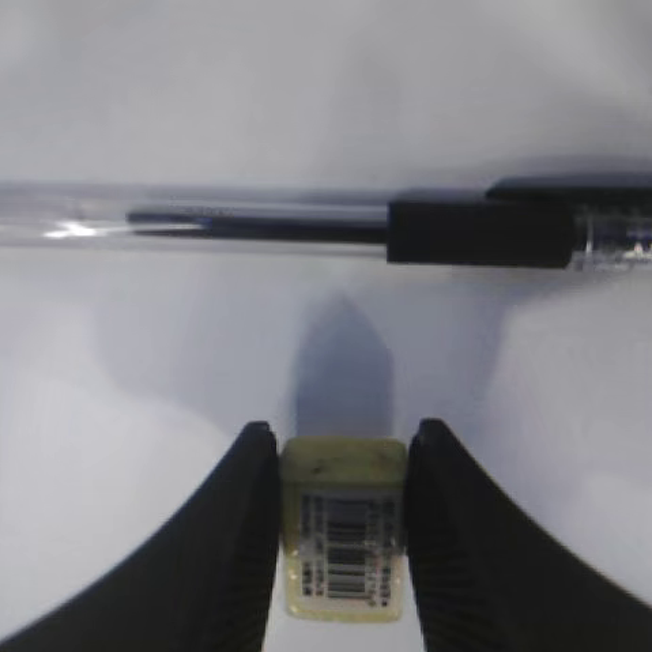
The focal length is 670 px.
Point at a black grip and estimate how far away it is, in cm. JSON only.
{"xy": [481, 234], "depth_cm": 10.8}
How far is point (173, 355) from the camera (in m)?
0.13
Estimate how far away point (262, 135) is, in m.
0.11
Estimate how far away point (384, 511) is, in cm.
11.1
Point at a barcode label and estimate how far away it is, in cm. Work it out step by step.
Pixel: (343, 546)
Opposite edges: (298, 551), (399, 551)
Apparent size = 399 - 298 = 101 px
True size: about 1.7 cm
Distance from the camera = focal length * true size / apparent size = 670 * 1.7 / 101 = 11.3 cm
